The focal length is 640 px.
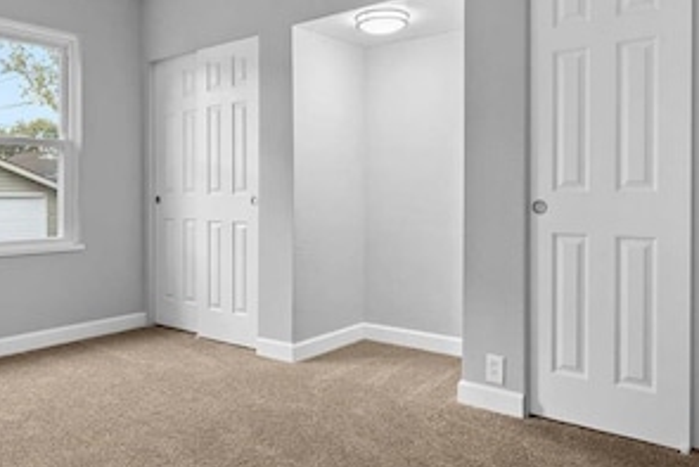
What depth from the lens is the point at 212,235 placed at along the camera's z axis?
14.9 ft

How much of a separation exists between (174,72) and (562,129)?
303cm

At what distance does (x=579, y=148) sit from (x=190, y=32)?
2.91 m

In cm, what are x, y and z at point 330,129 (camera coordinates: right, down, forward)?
(-14, -72, 430)

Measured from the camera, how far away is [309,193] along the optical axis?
13.6 feet

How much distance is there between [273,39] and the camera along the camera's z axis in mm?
4004

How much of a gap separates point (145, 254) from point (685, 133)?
3.84 metres

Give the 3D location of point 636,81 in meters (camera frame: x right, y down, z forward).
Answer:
(1.19, -0.64, 2.71)

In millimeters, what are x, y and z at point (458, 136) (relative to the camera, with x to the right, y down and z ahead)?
(716, -663, 4278)

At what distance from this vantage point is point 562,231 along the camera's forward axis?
2.94 meters

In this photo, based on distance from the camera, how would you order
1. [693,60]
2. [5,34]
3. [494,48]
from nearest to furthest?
1. [693,60]
2. [494,48]
3. [5,34]

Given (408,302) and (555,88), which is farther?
(408,302)

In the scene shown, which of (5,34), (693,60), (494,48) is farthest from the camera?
(5,34)

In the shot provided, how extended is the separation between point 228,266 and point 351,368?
115 cm

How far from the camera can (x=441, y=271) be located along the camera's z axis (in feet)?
14.4

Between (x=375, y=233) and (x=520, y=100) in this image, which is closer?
(x=520, y=100)

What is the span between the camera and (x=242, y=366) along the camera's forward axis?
3.91m

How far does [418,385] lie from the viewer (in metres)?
3.61

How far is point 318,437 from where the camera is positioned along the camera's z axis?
2842 millimetres

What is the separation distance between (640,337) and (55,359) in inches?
132

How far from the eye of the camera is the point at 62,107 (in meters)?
4.42

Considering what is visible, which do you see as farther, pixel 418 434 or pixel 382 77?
pixel 382 77

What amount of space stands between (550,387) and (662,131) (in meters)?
1.23
